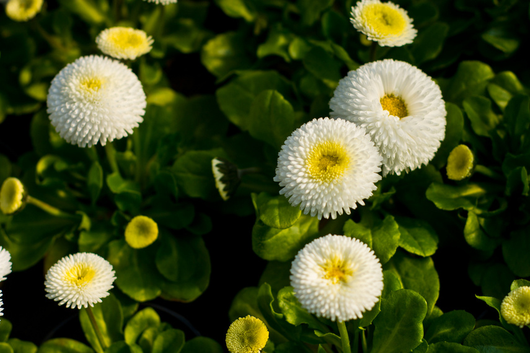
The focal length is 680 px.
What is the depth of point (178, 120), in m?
0.311
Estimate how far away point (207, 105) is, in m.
0.313
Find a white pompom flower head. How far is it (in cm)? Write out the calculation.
Pixel: (393, 112)
Edges: (350, 71), (434, 153)
Size in the image = sqrt((434 - 350)**2 + (153 - 71)**2) = 117 px
Actual size ~ 4.0 cm
Depth = focal length * actual size / size in the image = 680 * 4.0 / 117 = 23.2 cm
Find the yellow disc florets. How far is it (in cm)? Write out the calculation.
Pixel: (247, 335)
Edges: (226, 343), (266, 329)
Size in the image = sqrt((266 - 226)**2 + (343 - 329)**2) = 42 px
Actual size ~ 1.4 cm
Depth = focal length * actual size / size in the image = 680 * 1.4 / 42 = 22.7 cm
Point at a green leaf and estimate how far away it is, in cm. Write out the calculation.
Pixel: (135, 270)
Edges: (114, 240), (154, 297)
Size in the image = sqrt((154 - 114)**2 + (297 - 240)**2) = 70 px
Actual size ~ 2.8 cm
Depth = focal length * actual size / size in the image = 680 * 2.8 / 70 = 27.2 cm
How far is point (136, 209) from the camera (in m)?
0.277
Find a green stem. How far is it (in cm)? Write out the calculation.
Pixel: (49, 209)
Edges: (26, 198), (78, 220)
Size in the image = sqrt((78 - 26)**2 + (220 - 198)**2) = 56 px
Actual size ~ 2.3 cm
Depth = focal length * actual size / size in the image = 680 * 2.3 / 56 = 27.9 cm
